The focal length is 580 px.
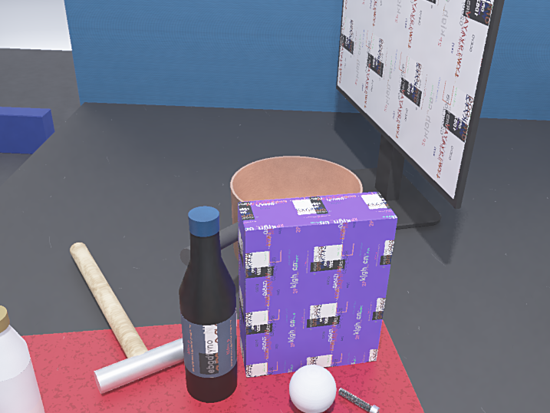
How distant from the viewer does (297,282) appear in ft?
2.053

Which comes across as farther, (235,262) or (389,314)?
(235,262)

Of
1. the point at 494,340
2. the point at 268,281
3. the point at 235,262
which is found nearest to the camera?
the point at 268,281

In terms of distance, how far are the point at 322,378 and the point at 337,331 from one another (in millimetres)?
71

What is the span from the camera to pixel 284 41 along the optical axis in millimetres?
1395

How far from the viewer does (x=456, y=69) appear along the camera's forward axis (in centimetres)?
75.4

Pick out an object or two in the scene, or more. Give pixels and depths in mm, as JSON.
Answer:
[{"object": "ball", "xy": [312, 389], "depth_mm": 611}, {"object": "bottle", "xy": [7, 378], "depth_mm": 553}, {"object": "box", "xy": [312, 280], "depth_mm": 628}, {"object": "hammer", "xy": [123, 332], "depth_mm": 714}]

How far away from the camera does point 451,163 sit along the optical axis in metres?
0.789

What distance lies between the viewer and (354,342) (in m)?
0.688

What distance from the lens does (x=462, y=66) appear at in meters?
0.741

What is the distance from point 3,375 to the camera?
0.550 m

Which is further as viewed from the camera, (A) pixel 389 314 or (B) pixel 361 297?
(A) pixel 389 314

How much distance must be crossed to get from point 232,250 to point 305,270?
315mm

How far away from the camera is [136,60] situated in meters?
1.437

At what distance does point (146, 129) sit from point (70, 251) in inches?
20.86

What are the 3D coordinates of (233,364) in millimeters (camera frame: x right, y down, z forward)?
(-46, 177, 642)

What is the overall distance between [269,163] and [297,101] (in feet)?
1.818

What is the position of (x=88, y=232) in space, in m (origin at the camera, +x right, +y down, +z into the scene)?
(-0.309, 0.043, 0.957)
